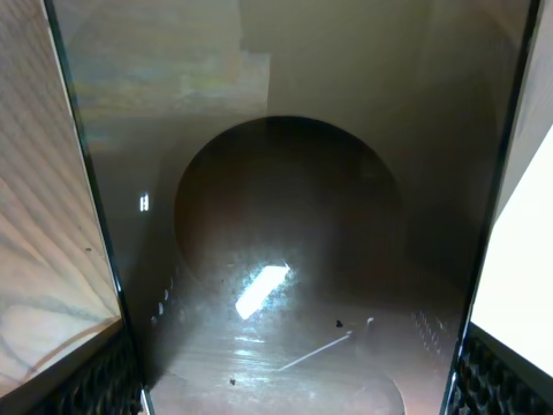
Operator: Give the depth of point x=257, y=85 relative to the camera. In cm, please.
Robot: 6.5
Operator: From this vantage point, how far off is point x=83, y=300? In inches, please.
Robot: 11.3
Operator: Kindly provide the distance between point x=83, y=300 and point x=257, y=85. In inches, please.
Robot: 10.9
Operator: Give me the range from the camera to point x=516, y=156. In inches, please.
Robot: 18.2
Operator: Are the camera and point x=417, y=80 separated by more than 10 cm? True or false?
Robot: False
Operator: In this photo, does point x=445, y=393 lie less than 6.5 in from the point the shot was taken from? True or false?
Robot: True
